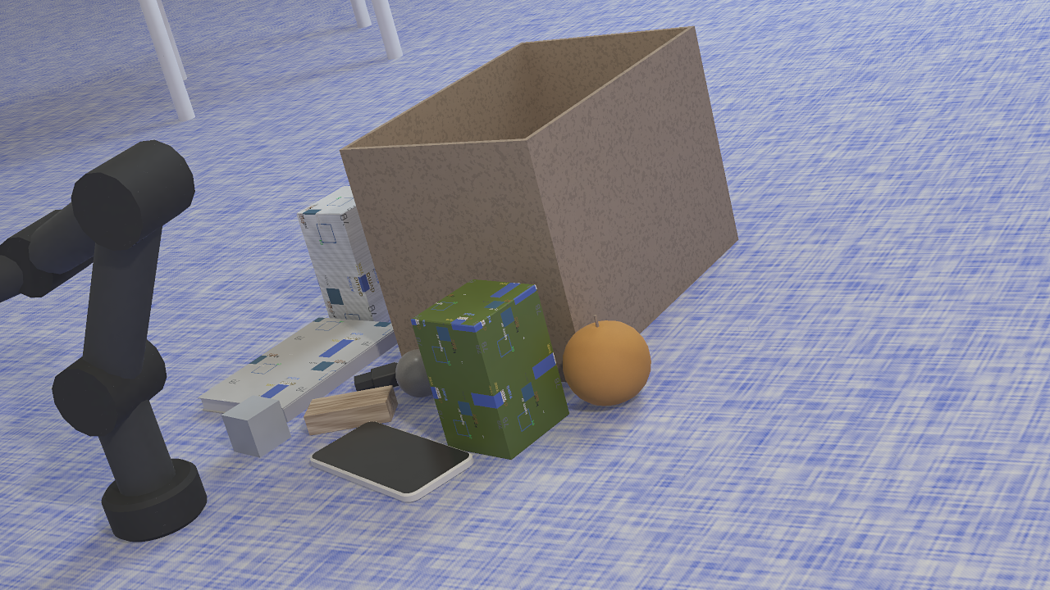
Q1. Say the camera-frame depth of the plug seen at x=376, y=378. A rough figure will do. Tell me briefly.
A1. Roughly 1.4 metres.

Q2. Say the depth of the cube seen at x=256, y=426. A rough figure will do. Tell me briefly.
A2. Roughly 1.3 metres.

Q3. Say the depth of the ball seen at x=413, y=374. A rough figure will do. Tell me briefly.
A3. Roughly 1.3 metres.

